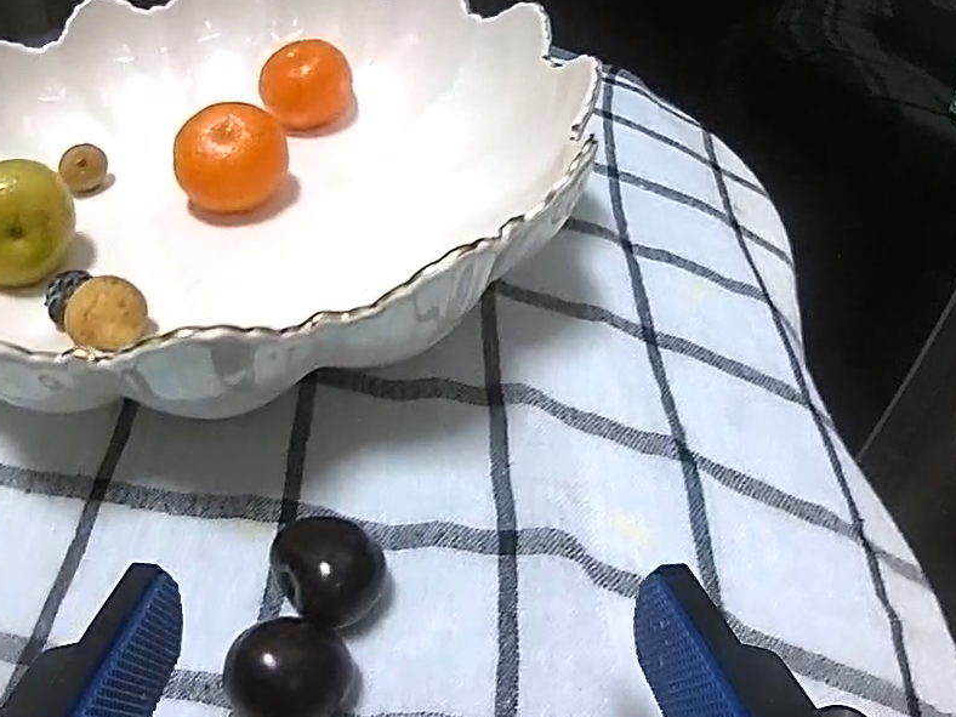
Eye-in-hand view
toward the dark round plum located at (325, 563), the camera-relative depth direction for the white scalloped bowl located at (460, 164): closer
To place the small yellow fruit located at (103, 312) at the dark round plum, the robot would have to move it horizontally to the right in the image.
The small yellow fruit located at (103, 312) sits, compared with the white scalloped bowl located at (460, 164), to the left in the photo.
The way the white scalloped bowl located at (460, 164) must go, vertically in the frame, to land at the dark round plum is down.
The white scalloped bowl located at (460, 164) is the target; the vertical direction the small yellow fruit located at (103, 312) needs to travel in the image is up.
